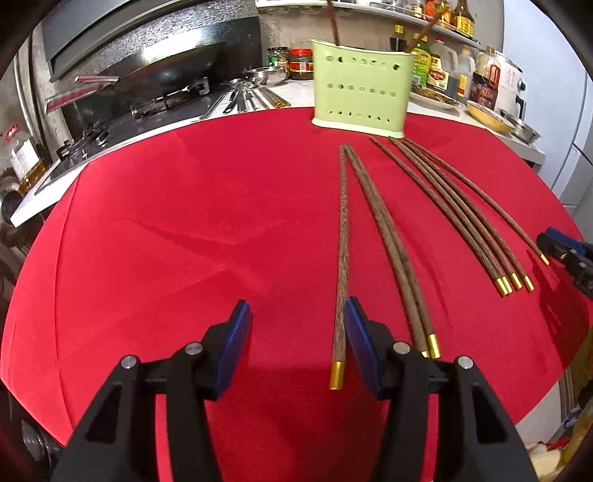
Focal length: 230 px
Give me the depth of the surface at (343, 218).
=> Somewhere near 7.0 inches.
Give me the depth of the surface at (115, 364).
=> Somewhere near 4.2 inches.
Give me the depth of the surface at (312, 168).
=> Somewhere near 9.0 inches.
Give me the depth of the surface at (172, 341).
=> Somewhere near 4.8 inches.
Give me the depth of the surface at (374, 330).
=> Somewhere near 3.5 inches.
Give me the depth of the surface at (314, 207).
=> Somewhere near 7.5 inches.
